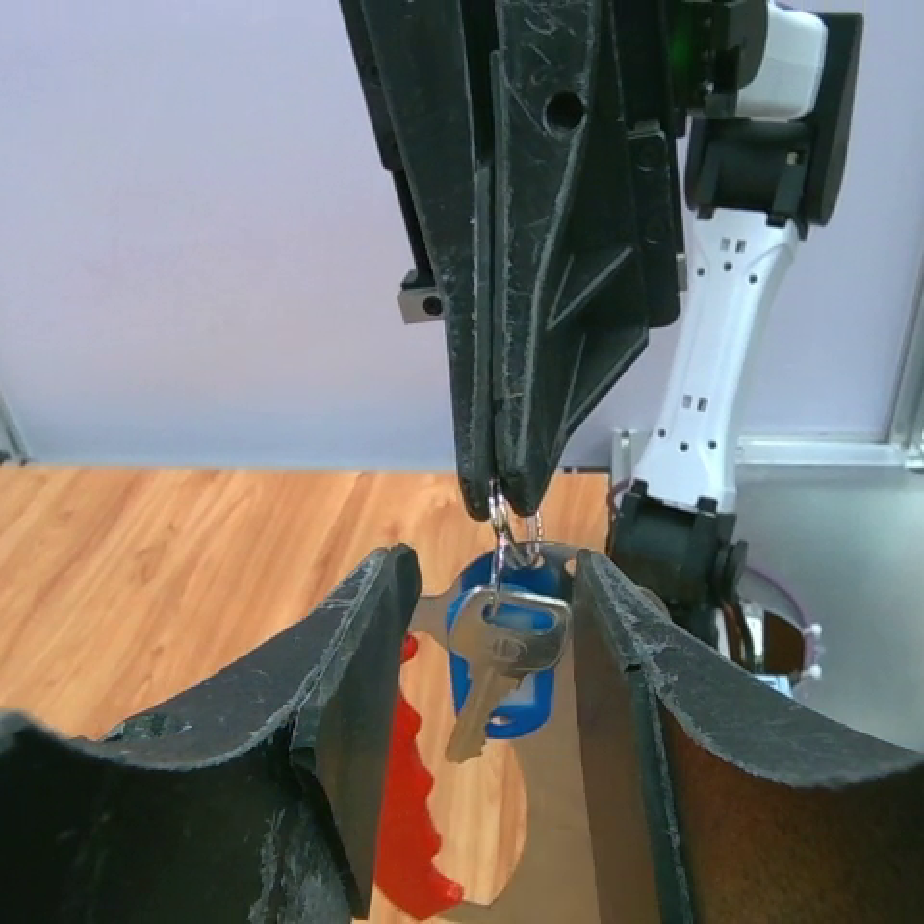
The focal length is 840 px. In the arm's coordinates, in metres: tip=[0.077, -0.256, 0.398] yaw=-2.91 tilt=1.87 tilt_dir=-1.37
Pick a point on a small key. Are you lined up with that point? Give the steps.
Small key: at (509, 653)
Spot straight below the gripper: (492, 630)
Error right in the image ~ 0.003 m
Error up in the image ~ -0.002 m
Image right, in the arm's axes = (cos(yaw), sin(yaw)) = (cos(-2.91), sin(-2.91)) = (-0.973, -0.230)
Image up, in the arm's axes = (-sin(yaw), cos(yaw)) = (0.230, -0.973)
Move = error right * image right + error up * image up = 0.003 * (-0.973, -0.230) + (-0.002) * (0.230, -0.973) = (-0.003, 0.001) m
New position = tip + move = (0.077, -0.256) + (-0.003, 0.001) = (0.074, -0.255) m
Length of the move = sqrt((-0.003)**2 + 0.001**2) = 0.003 m
Lined up (within 0.02 m)? 0.003 < 0.02, so yes
